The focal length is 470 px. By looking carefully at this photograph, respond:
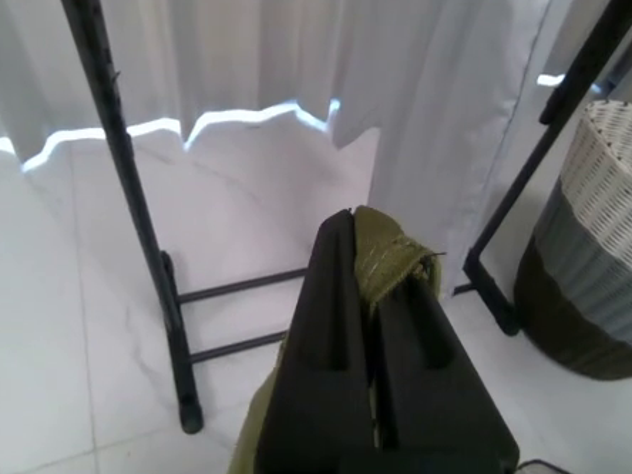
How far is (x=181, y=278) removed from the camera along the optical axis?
1039mm

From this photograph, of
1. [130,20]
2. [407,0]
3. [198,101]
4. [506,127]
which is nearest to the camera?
[506,127]

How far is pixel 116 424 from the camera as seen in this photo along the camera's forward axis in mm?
830

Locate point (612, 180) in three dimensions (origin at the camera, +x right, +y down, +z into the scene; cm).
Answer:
(49.0, -9.4, 76.3)

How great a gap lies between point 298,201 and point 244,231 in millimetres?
174

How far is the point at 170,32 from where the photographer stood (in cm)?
109.1

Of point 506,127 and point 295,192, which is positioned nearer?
point 506,127

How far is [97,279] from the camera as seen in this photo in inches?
39.68

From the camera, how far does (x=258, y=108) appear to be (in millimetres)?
1398

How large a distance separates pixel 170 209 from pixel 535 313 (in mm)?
886

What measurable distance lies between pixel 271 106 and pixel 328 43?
265mm

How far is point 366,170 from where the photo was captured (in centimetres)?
133.5

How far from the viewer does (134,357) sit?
35.84 inches

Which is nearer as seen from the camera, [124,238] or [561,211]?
[561,211]

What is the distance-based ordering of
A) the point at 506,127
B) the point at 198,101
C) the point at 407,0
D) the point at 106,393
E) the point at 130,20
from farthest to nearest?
the point at 198,101 → the point at 130,20 → the point at 106,393 → the point at 407,0 → the point at 506,127

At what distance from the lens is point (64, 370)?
2.876 ft

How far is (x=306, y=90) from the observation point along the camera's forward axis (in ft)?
4.574

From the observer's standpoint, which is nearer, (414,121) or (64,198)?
(414,121)

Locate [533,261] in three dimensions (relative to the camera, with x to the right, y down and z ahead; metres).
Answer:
(0.472, 0.053, 1.009)

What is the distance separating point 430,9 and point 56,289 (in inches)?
35.25

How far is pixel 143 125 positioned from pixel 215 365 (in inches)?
29.02

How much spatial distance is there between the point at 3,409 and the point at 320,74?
1.088 m

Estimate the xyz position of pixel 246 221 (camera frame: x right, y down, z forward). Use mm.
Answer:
(-173, -39, 1164)
